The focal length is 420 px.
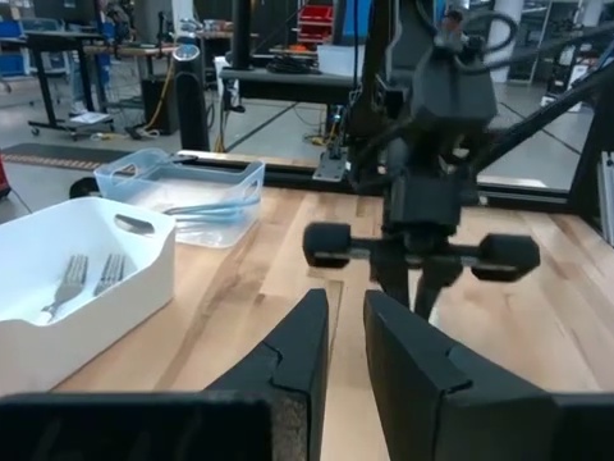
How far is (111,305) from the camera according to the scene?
1.122ft

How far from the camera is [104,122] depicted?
4167 millimetres

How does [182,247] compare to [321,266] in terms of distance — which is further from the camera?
[182,247]

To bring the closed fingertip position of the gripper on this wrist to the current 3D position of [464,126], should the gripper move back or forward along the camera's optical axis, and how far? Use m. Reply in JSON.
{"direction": "forward", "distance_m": 0.181}

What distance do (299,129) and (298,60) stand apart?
352.2 centimetres

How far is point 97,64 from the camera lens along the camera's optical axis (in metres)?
4.316

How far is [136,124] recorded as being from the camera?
167.24 inches

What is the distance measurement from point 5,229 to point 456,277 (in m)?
0.399

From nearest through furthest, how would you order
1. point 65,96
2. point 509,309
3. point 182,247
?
1. point 509,309
2. point 182,247
3. point 65,96

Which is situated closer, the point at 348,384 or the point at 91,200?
the point at 348,384

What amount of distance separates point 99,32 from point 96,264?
4.458m

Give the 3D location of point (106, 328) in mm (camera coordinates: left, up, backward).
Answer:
(167, -82, -343)

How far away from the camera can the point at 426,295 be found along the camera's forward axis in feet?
1.078

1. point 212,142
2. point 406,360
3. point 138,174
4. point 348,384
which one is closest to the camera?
point 406,360

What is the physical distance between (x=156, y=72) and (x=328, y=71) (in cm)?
403.9

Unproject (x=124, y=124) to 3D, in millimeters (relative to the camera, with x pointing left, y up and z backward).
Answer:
(1878, 1087, -4267)

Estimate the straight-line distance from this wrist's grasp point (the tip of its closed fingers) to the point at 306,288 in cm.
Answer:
34.3

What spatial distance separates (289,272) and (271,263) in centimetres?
2.9

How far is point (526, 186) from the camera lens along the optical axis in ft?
2.380

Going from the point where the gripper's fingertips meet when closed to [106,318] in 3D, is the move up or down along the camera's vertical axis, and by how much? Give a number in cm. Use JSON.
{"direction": "down", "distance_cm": 5.2}

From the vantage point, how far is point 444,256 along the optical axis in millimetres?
328

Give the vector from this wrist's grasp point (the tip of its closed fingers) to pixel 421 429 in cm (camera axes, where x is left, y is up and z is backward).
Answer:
(-0.8, -1.3, 4.2)

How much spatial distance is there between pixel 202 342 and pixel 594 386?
1.085 ft

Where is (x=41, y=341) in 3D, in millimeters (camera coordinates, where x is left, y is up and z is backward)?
(187, -78, -289)

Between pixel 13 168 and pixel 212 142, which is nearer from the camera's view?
pixel 212 142

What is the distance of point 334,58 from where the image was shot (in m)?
1.072

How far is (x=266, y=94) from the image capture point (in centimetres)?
108.1
